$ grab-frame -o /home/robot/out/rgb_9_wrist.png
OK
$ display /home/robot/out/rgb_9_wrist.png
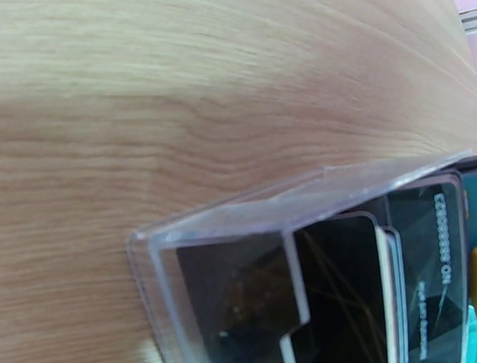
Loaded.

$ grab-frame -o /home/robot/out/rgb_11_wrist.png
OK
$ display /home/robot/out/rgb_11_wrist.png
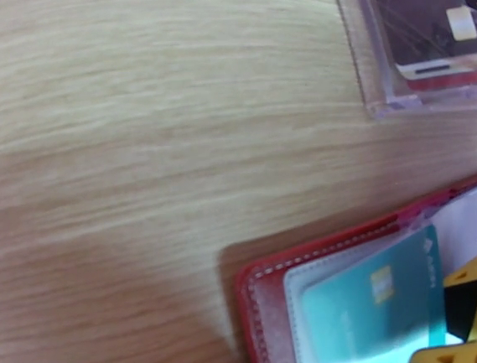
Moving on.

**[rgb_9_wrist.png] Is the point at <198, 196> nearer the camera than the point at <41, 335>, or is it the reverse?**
point at <41, 335>

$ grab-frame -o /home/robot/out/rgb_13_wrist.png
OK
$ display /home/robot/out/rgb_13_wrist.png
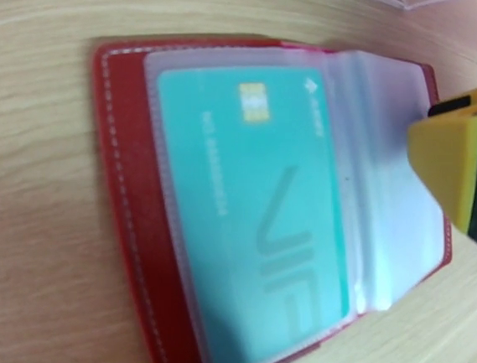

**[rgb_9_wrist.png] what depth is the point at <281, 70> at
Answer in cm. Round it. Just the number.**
14

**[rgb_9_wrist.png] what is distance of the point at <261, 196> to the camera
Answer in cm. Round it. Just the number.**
13

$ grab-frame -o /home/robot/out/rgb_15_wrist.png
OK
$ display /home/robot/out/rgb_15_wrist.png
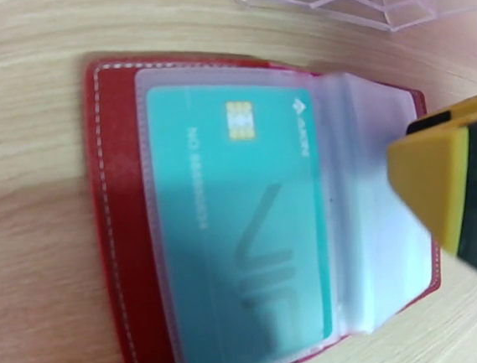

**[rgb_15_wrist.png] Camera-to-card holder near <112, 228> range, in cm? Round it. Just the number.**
9

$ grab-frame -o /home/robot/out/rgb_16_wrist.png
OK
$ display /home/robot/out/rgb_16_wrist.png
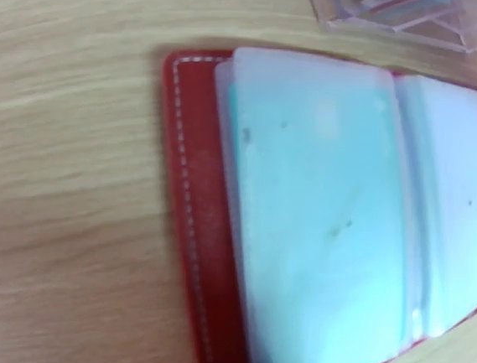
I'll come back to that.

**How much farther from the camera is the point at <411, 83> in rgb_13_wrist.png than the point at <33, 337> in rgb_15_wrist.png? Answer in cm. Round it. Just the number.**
6

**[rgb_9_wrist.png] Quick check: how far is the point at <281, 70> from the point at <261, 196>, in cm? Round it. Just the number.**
5

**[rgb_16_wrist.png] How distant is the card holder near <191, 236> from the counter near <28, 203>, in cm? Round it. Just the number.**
4

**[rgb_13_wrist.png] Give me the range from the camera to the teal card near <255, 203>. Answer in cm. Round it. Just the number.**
10

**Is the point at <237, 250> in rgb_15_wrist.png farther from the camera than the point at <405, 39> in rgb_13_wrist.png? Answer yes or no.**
no

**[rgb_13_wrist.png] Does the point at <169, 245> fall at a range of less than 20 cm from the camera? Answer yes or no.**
yes

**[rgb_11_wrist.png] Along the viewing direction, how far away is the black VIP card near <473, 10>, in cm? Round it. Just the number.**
8

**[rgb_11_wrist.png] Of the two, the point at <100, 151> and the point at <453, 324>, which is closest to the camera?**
point at <100, 151>

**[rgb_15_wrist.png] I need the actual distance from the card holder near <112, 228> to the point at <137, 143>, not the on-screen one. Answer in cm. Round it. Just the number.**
2

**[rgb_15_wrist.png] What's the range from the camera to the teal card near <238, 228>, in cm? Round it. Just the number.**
10

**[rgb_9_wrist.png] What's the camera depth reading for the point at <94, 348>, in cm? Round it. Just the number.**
8

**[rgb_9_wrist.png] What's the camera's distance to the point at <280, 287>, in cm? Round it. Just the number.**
8

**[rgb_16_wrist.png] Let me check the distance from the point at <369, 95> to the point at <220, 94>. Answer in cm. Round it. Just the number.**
5

